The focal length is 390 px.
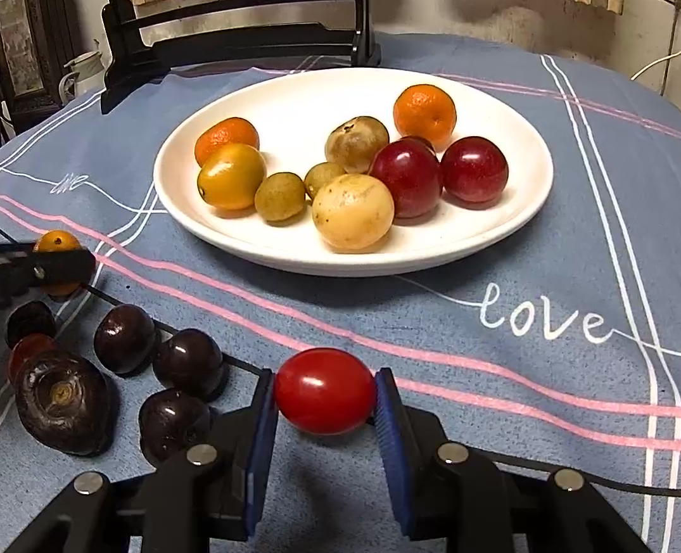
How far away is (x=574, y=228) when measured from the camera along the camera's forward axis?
199mm

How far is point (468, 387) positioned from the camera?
5.60 inches

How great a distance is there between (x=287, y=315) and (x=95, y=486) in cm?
12.1

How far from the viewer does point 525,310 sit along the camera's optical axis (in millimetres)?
165

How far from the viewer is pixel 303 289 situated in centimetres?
18.6

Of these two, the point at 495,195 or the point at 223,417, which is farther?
the point at 495,195

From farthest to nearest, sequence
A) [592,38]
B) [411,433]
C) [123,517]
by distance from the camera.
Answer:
[592,38]
[411,433]
[123,517]

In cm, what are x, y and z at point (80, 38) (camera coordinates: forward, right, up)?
(109.9, -104.4, 97.5)

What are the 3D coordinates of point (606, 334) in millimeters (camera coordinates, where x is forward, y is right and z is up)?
(145, 121, -25)

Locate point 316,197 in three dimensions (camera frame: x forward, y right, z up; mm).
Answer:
(184, -11, 38)

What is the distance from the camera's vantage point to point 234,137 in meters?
0.23

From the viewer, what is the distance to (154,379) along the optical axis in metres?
0.16

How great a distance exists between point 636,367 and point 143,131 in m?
0.43

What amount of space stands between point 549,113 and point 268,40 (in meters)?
0.32

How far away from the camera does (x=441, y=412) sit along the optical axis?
0.460 ft

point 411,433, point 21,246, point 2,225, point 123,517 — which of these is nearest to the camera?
point 123,517

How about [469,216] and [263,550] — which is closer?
[263,550]

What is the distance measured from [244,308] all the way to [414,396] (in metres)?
0.09

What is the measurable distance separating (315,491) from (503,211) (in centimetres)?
17.1

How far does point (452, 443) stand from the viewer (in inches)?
3.21

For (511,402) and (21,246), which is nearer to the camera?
(511,402)

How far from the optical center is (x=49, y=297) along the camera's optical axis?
0.635 feet

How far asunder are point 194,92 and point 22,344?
1.150ft
